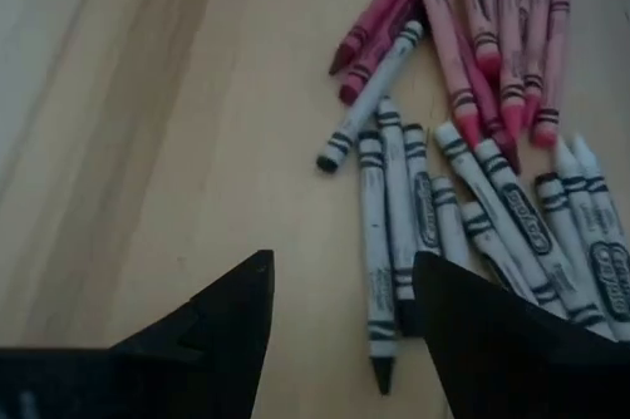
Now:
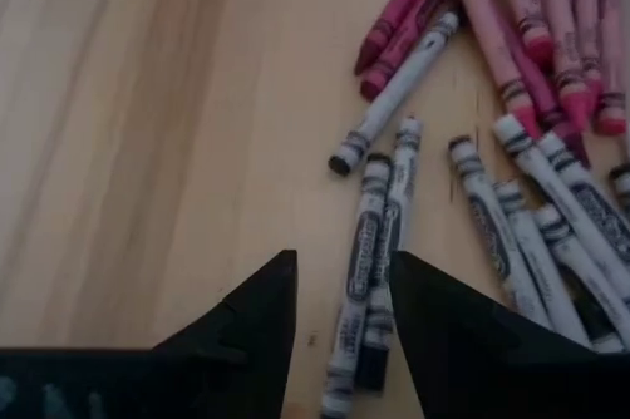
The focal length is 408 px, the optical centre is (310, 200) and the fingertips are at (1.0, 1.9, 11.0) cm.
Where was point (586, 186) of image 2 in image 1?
[515, 188]
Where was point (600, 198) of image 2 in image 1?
[525, 200]
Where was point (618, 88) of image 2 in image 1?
[554, 104]
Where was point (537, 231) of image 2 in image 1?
[460, 223]
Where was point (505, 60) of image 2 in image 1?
[458, 72]
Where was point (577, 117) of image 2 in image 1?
[513, 127]
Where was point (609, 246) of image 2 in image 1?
[524, 241]
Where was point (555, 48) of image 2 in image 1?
[502, 64]
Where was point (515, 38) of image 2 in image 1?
[469, 51]
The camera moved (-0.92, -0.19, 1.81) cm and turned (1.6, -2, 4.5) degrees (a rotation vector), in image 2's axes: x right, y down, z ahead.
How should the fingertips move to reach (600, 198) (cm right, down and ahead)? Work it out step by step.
Match in image 1: (525, 200)
Lens distortion: small
With the camera's turn undone = (525, 200) rotated by (-1.6, 2, -4.5) degrees = (543, 194)
Parallax in x = 543 - 600 = -57 px
Pixels from centre = 543 - 310 = 233 px
Depth = (focal length * move right - pixels from centre * move ahead) / parallax = (408 * (-0.92) - 233 * 1.81) / (-57) = (-375.36 - 421.73) / (-57) = -797.09 / (-57) = 14.0 cm
Right of the camera: about 10.1 cm
Down from the camera: about -0.1 cm
From the fingertips = (right, down, depth) - fingertips = (10.1, -0.1, 14.0) - (1.0, 1.9, 11.0) = (9.1, -2.0, 3.0) cm
Between the fingers? no
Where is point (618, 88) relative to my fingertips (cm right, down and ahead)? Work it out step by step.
Match in image 1: (554, 104)
Lens distortion: small
With the camera's turn undone = (554, 104) rotated by (-1.6, 2, -4.5) degrees = (564, 94)
Parallax in x = 564 - 618 = -54 px
Pixels from centre = 564 - 310 = 254 px
Depth = (focal length * move right - pixels from centre * move ahead) / parallax = (408 * (-0.92) - 254 * 1.81) / (-54) = (-375.36 - 459.74) / (-54) = -835.1 / (-54) = 15.5 cm
Right of the camera: about 11.9 cm
Down from the camera: about -4.3 cm
From the fingertips = (right, down, depth) - fingertips = (11.9, -4.3, 15.5) - (1.0, 1.9, 11.0) = (10.9, -6.2, 4.5) cm
Between the fingers? no
